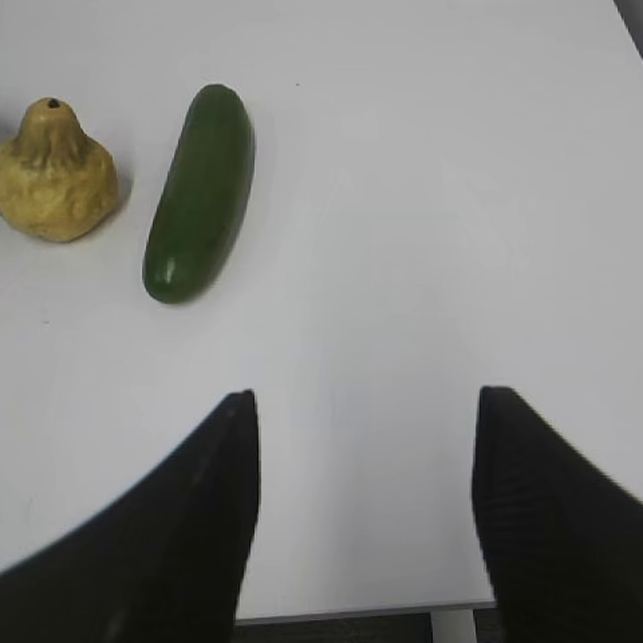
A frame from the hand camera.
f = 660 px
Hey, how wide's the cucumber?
51 mm
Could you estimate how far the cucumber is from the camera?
413 mm
